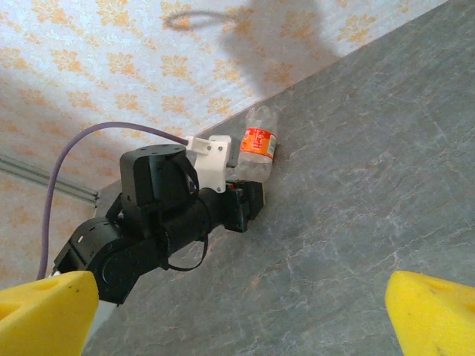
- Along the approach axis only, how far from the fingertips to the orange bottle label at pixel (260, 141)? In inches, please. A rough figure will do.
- The gripper's remaining advance to be level with the orange bottle label at pixel (260, 141) is 15 in.
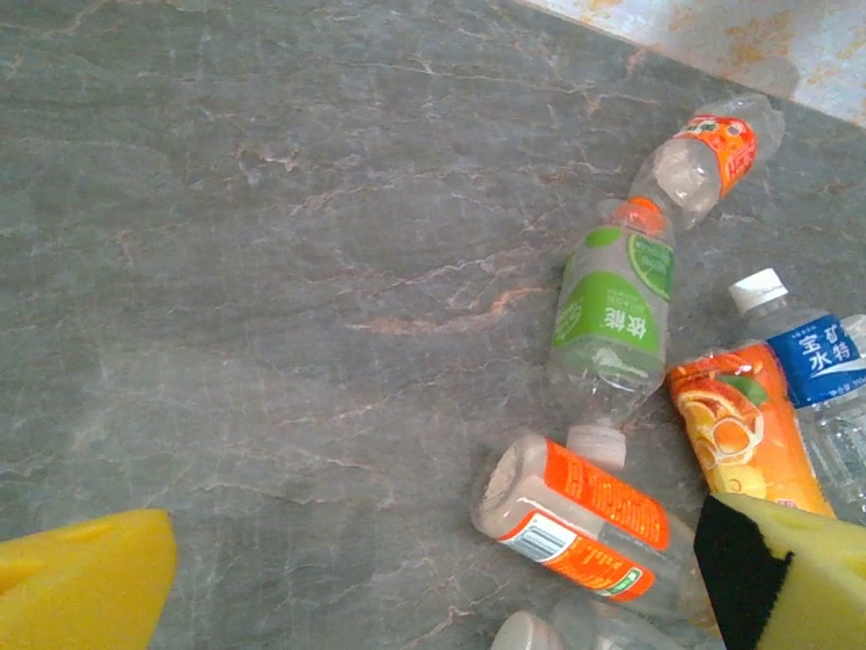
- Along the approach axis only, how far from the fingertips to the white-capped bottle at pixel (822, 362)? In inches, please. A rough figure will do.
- The gripper's remaining advance to be level with the white-capped bottle at pixel (822, 362) is 8 in.
